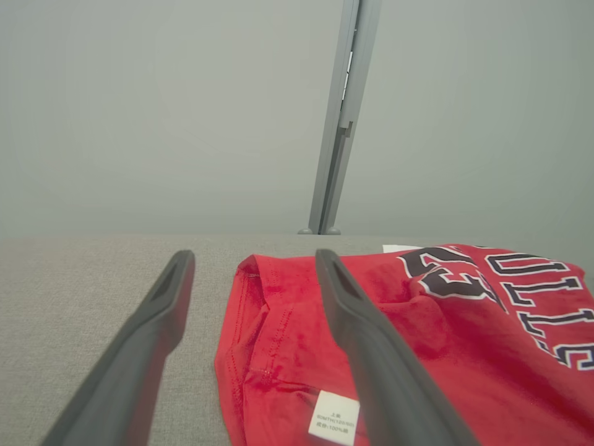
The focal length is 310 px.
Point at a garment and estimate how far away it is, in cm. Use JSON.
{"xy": [421, 335], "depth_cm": 22.6}
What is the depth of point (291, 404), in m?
0.192
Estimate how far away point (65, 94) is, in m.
0.559
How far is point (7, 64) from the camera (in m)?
0.522
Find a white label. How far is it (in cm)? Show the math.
Location: (334, 418)
Edge pixels: (313, 411), (356, 425)
Size in the image = √((356 - 313)² + (425 - 411)²) = 45 px
Real size ≈ 2.5 cm
Depth = focal length · real size / size in the image = 310 · 2.5 / 45 = 17.2 cm
